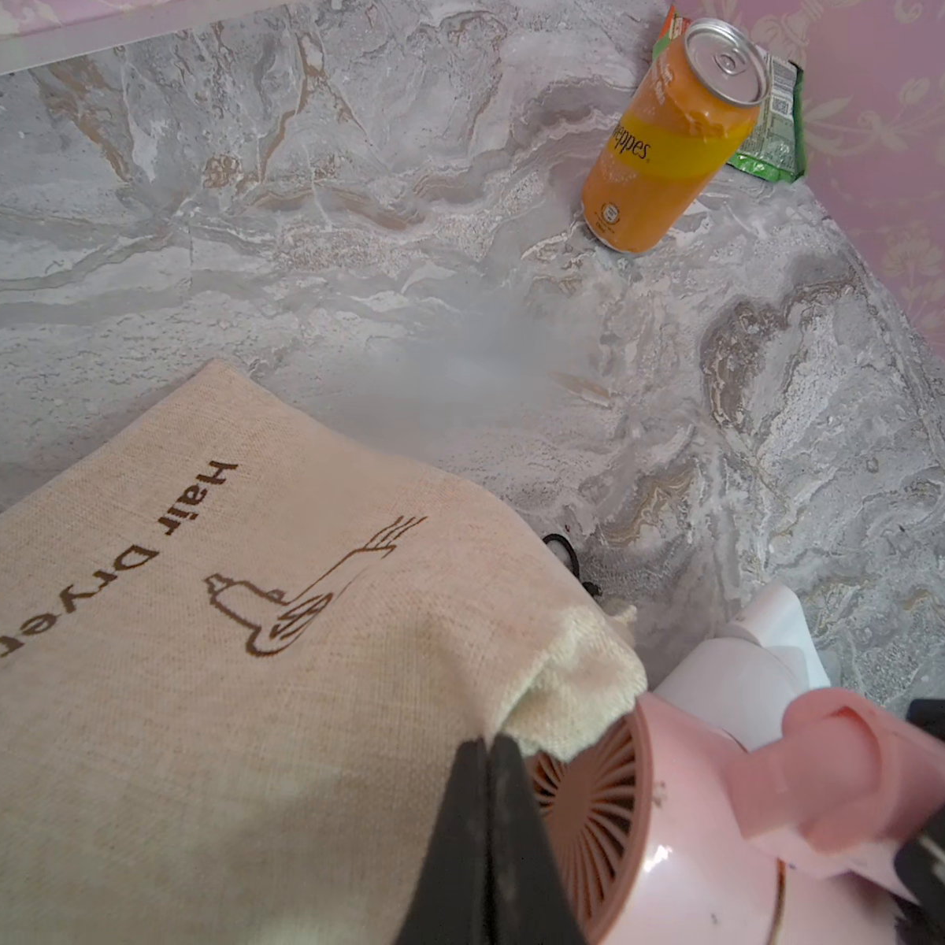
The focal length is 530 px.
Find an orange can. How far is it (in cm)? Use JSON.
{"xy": [697, 103], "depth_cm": 27.5}
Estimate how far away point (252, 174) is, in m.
0.31
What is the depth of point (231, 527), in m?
0.23
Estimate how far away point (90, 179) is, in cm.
27.7
